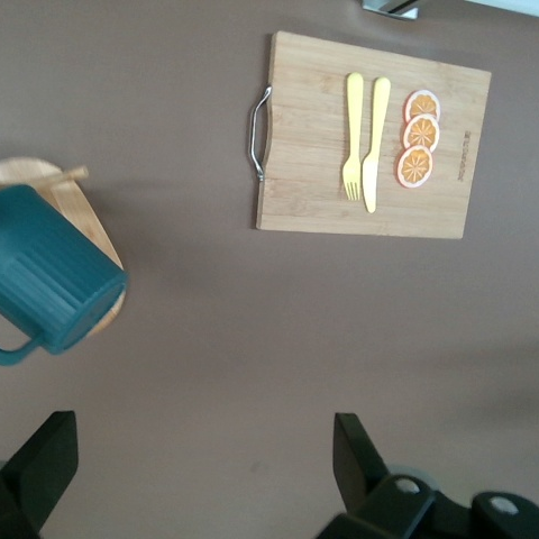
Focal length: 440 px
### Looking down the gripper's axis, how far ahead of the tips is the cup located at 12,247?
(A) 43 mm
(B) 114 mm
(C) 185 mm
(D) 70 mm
(B)

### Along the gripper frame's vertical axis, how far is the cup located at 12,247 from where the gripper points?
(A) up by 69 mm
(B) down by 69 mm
(A)

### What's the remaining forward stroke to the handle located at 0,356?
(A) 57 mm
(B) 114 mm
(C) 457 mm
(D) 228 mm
(B)

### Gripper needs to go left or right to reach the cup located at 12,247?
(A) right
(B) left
(B)

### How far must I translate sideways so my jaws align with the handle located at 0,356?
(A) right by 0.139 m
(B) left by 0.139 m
(B)

